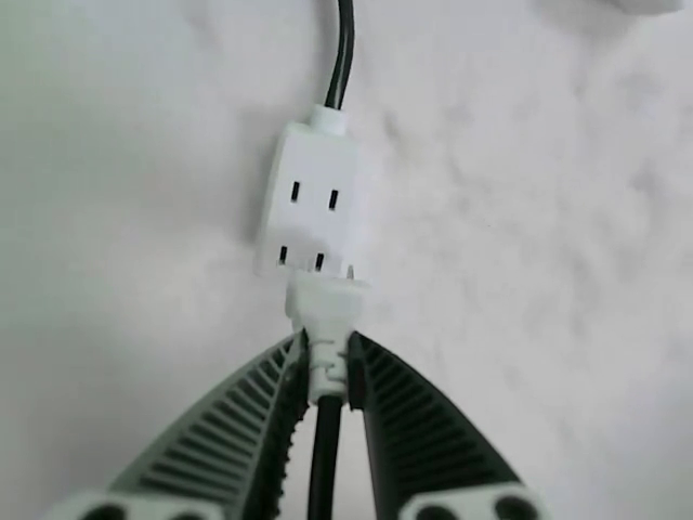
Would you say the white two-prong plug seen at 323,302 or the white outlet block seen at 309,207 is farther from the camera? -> My answer is the white outlet block.
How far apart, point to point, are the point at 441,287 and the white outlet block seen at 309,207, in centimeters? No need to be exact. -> ~6 cm
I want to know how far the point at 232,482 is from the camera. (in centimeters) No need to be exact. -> 8 cm or so.
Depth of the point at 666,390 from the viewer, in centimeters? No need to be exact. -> Maybe 20 cm.
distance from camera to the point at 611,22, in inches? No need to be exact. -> 6 in or so.
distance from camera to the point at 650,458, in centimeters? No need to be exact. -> Maybe 22 cm.
